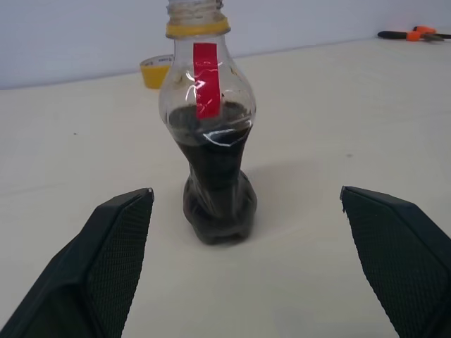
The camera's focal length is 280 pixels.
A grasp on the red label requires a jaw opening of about 0.012 metres.
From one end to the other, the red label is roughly 0.038 metres.
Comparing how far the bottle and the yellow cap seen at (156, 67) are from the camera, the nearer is the bottle.
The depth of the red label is 0.140 metres.
